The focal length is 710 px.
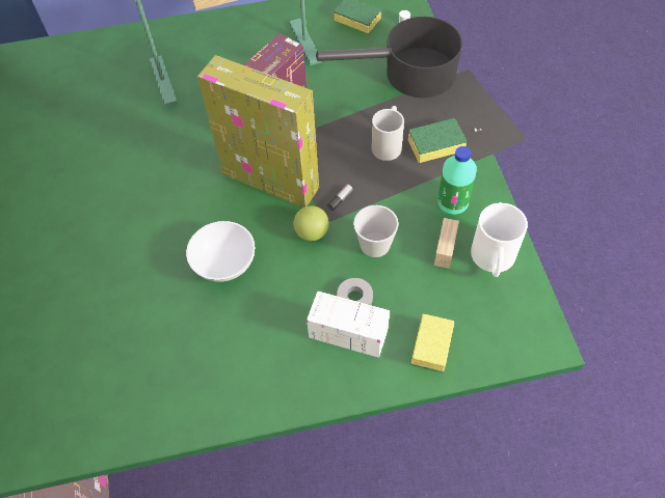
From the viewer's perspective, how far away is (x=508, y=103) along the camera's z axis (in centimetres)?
282.8

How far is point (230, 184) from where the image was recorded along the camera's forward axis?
1.530 m

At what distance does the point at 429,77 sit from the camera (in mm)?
1589

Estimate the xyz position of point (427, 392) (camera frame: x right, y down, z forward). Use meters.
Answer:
(0.171, 0.259, 1.274)

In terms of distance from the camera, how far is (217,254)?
143.3 cm

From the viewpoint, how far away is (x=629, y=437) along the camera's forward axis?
6.948 ft

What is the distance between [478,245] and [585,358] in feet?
3.583

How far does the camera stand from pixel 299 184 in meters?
1.423

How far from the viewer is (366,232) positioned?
144.3cm

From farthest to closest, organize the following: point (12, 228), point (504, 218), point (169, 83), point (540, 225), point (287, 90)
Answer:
point (540, 225), point (169, 83), point (12, 228), point (504, 218), point (287, 90)

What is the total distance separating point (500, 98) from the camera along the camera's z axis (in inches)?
111.95

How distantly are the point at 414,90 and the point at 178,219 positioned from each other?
61.1 cm

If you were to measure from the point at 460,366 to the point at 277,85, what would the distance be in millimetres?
610

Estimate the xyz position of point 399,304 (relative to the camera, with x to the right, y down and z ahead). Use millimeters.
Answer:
(129, 107, 1368)

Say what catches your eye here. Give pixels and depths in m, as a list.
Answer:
- bowl (220, 251): 1.437 m
- sponge (435, 140): 1.534 m
- pot (415, 50): 1.724 m

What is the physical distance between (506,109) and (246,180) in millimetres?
1616

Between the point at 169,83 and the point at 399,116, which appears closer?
the point at 399,116

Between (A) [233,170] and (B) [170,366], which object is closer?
(B) [170,366]
